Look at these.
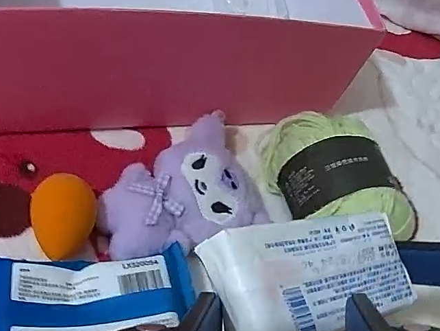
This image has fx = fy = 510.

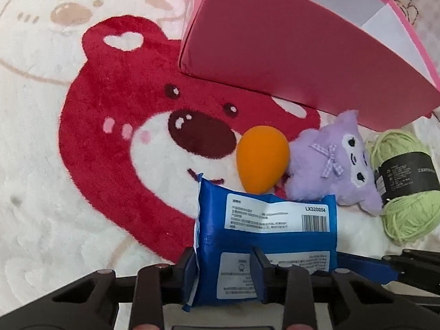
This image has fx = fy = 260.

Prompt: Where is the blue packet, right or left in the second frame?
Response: Right.

